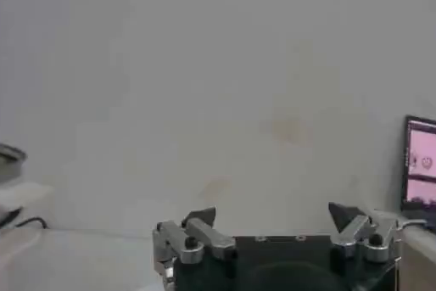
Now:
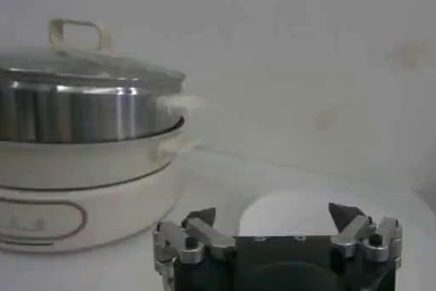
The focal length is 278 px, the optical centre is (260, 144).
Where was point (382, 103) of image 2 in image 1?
[265, 173]
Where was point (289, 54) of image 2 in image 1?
[173, 125]
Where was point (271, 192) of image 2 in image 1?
[146, 281]
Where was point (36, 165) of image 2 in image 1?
out of view
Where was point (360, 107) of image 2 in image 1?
[245, 177]
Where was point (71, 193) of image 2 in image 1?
out of view
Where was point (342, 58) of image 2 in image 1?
[225, 130]
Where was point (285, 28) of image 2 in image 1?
[168, 99]
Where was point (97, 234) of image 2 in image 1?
out of view
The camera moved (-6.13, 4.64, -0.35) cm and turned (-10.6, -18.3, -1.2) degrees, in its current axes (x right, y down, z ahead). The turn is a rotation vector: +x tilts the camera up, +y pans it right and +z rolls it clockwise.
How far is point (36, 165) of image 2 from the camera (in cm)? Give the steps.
In image 1: out of view, so can't triangulate
Depth ≈ 29.3 cm
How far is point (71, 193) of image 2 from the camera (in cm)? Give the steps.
In image 1: out of view, so can't triangulate
Depth ≈ 32.0 cm
